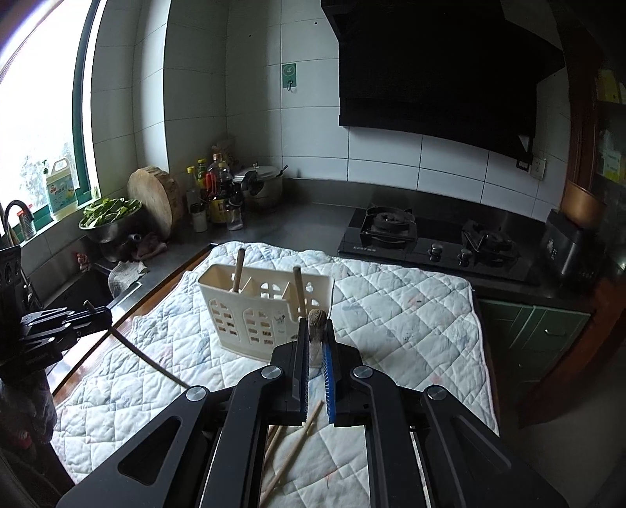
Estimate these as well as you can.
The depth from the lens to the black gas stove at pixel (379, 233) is 81.7 centimeters.
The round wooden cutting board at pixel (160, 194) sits 68.9 centimeters from the camera.
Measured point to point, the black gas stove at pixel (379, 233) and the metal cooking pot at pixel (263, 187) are 52.5 centimeters apart.
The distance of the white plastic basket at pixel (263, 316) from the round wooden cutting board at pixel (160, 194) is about 66.8 centimeters.
